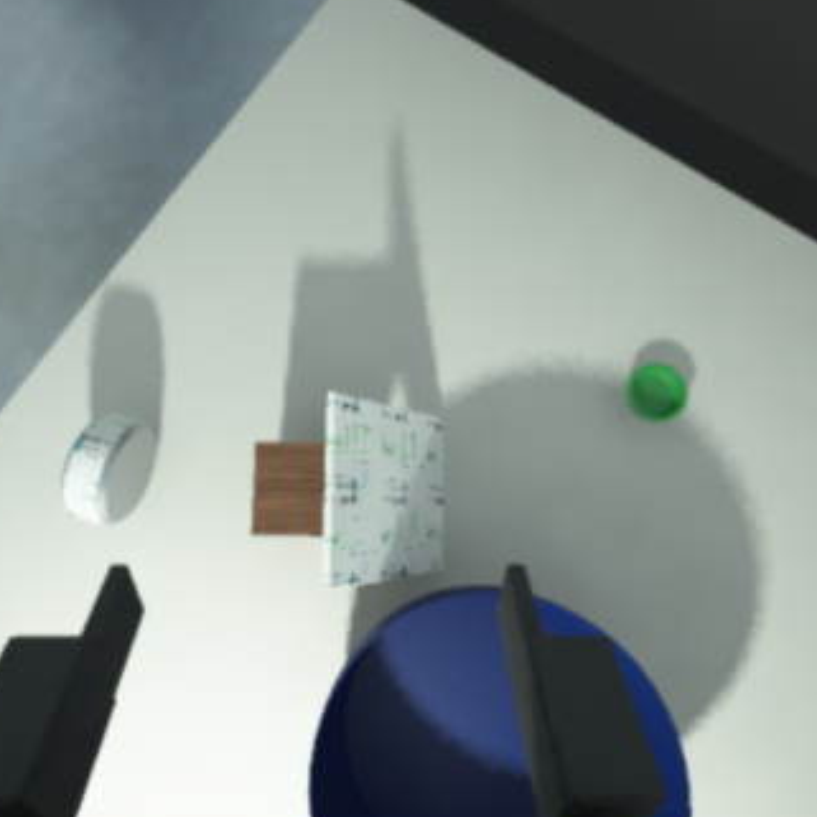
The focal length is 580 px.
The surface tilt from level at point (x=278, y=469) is 0°.
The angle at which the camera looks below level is 81°.
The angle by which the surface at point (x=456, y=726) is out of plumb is 90°.
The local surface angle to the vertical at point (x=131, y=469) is 0°.
